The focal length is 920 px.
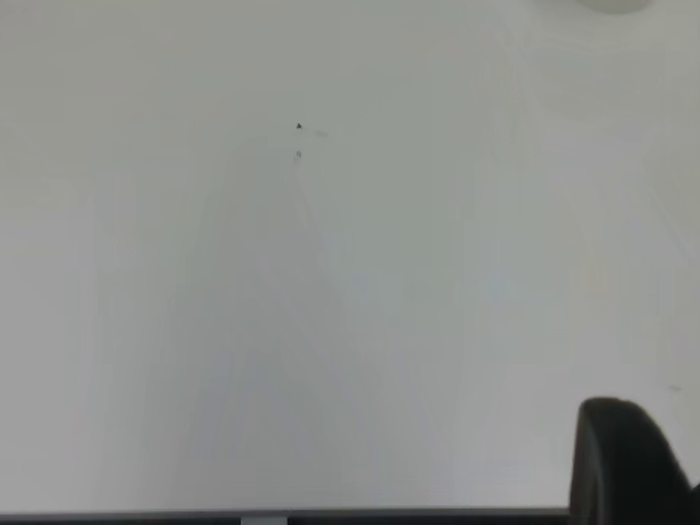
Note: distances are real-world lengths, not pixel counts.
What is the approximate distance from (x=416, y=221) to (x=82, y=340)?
0.646 ft

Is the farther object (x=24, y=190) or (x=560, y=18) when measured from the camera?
(x=560, y=18)

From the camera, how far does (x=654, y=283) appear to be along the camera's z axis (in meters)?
0.51

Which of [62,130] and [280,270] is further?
[62,130]

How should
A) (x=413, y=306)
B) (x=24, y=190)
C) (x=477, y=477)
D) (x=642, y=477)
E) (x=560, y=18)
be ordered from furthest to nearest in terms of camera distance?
(x=560, y=18)
(x=24, y=190)
(x=413, y=306)
(x=477, y=477)
(x=642, y=477)

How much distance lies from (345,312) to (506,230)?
10.5cm

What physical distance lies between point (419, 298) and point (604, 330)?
0.10 metres

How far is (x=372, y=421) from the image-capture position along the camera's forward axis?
0.48 meters

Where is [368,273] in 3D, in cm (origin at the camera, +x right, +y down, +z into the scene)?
(1.0, 0.6, 51.8)

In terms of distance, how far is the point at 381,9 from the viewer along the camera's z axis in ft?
1.97

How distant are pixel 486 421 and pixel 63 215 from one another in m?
0.27

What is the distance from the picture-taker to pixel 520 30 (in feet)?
1.93

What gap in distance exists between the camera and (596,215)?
1.739 ft

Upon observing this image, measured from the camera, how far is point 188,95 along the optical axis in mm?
573

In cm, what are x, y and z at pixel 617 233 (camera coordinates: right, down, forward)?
(15.3, -1.6, 52.4)

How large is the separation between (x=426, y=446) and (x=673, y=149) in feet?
0.77

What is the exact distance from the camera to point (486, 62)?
57.9 cm

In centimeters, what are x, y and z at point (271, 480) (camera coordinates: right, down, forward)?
(-4.0, 11.1, 47.0)

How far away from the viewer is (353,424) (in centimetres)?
48.0

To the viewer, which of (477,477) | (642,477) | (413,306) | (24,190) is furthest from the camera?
(24,190)

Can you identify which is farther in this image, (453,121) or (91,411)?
(453,121)

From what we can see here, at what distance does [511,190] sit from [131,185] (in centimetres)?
22.3

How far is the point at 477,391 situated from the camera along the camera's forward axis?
486mm
